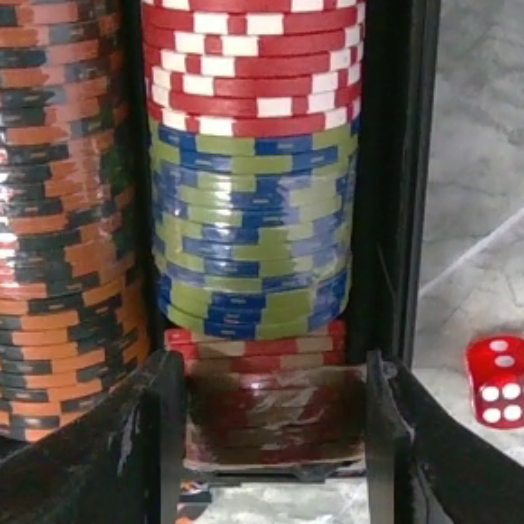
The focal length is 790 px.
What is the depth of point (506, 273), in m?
0.196
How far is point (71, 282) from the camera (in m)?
0.148
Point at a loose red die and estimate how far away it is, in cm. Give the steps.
Pixel: (508, 380)
Edges: (499, 335), (516, 429)
Span in the image = √((516 - 499)² + (429 - 335)²) = 96 px
Physical span ≈ 2.4 cm
Depth = focal length · physical span / span in the image = 790 · 2.4 / 96 = 19.8 cm
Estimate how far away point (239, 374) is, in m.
0.151
